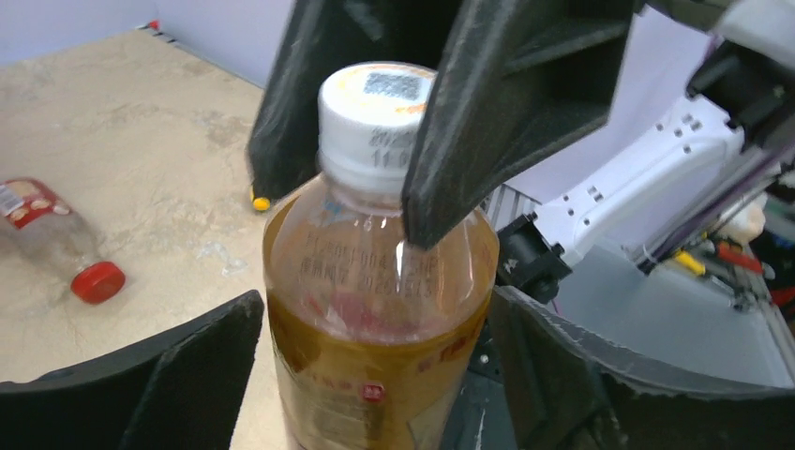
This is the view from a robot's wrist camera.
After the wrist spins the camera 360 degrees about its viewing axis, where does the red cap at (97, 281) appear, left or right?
left
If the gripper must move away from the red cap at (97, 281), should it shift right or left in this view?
right
